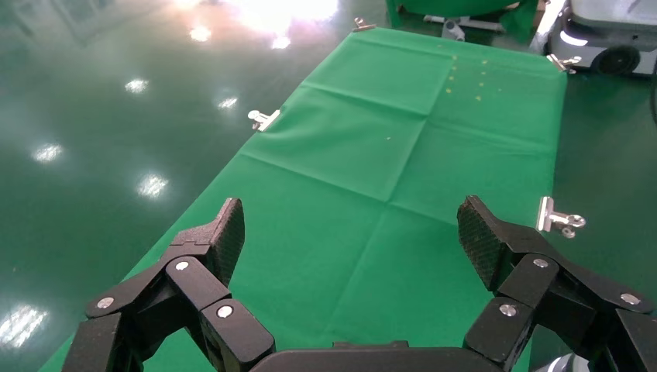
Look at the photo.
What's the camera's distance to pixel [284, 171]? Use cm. Its depth is about 63.3 centimetres.
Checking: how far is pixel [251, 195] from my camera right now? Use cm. It's roughly 60.0 centimetres from the lens.
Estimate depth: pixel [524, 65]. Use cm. Its depth is about 83.2 centimetres.
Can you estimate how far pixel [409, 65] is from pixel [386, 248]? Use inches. Looks like 20.9 inches.
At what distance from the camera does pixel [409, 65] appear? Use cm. About 85.6 centimetres.
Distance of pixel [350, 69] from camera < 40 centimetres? no
